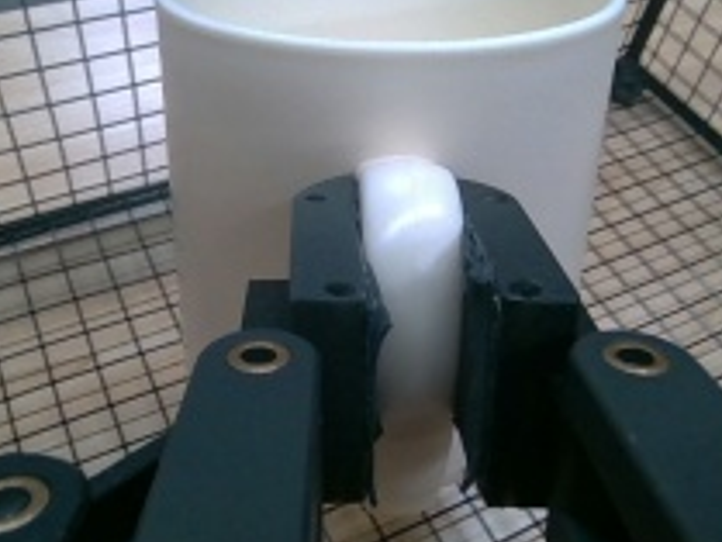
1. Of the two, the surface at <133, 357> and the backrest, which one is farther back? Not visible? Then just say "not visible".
not visible
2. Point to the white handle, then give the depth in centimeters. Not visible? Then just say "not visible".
<409, 233>, 8.8 cm
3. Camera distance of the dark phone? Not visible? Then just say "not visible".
not visible
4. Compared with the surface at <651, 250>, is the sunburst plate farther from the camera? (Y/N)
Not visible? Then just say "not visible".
not visible
